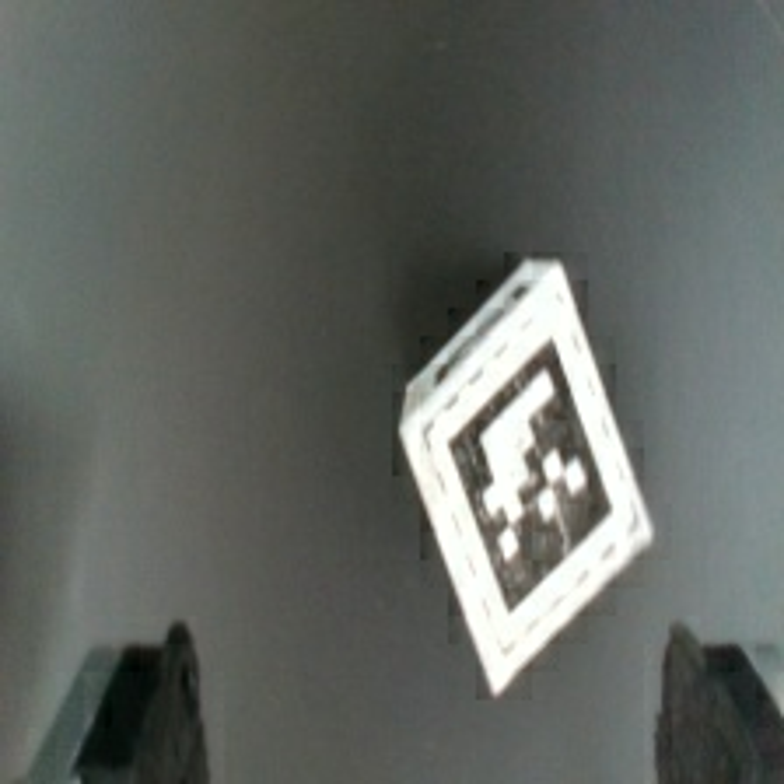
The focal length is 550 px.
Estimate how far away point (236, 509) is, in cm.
12.6
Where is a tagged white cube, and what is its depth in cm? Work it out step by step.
Pixel: (516, 449)
Edges: (429, 505), (617, 441)
Apparent span = √((617 - 429)² + (505 - 441)²) = 199 px
Physical span ≈ 3.1 cm
Distance from the camera = focal length · physical span / apparent span = 550 · 3.1 / 199 = 8.6 cm
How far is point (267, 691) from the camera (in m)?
0.128
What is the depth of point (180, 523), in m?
0.127
